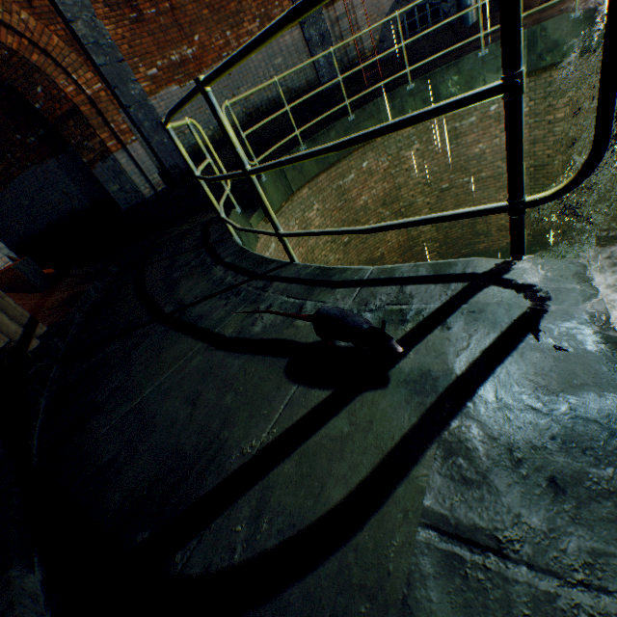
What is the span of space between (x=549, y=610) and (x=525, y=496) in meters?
0.22

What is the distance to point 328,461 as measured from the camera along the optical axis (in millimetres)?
1064

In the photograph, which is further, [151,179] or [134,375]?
[151,179]

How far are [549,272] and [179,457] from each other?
1.83 m

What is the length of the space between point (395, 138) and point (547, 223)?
4.57 meters

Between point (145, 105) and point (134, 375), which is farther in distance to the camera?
point (145, 105)

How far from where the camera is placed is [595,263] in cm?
798

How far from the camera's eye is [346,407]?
120 centimetres

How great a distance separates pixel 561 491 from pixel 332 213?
7607mm

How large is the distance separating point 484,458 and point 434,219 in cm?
107

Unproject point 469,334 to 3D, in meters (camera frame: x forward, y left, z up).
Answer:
(1.23, -0.64, -0.10)

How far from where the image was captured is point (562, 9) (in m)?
5.85

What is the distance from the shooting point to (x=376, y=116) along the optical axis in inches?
278

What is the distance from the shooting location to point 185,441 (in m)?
1.41

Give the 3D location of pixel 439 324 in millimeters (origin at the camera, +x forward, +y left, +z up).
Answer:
(1319, -559, -68)

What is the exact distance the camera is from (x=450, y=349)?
120 cm

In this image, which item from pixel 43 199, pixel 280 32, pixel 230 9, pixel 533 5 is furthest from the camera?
pixel 43 199

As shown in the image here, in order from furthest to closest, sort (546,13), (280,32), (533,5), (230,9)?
(230,9) > (533,5) > (546,13) > (280,32)

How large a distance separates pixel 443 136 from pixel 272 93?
16.8ft

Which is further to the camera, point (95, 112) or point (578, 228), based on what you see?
point (578, 228)

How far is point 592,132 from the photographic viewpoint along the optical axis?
6391mm

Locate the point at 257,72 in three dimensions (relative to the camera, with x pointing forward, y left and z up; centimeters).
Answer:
(877, 144, 670)

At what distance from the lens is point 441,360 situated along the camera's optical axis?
1.18m
